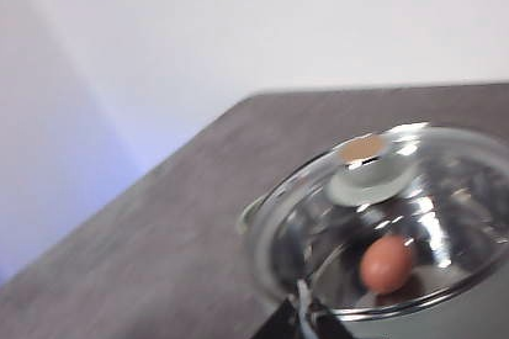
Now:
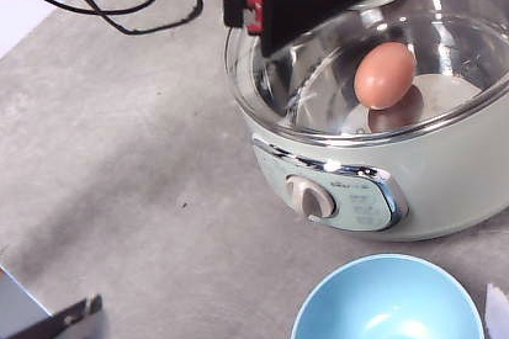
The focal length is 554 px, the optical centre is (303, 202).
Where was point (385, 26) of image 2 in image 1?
[385, 223]
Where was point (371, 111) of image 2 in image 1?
[378, 295]
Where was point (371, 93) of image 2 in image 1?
[376, 277]
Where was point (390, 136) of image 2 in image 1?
[395, 309]
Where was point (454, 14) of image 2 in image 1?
[445, 212]
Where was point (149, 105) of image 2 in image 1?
[166, 303]
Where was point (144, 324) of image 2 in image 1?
out of view
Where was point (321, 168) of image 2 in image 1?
out of view
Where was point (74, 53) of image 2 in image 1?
[98, 259]
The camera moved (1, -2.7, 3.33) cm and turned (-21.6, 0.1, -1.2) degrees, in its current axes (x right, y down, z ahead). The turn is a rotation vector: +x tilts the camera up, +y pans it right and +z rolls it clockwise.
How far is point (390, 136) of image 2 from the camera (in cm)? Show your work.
Match in image 1: (395, 309)
Lens distortion: small
With the camera's turn undone = (395, 309) rotated by (21.6, -0.1, 1.2) degrees = (394, 100)
Parallax in y = 100 − 136 = -36 px
Pixels from centre = 100 − 202 = -102 px
Depth = (focal length × move down − pixels from centre × move ahead) / parallax = (554 × (-2.7) − (-102) × 3.33) / (-36) = (-1495.8 − (-339.66)) / (-36) = -1156.14 / (-36) = 32.1 cm
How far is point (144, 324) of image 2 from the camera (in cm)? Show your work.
Match in image 1: out of view, so can't triangulate
Depth ≈ 47.4 cm
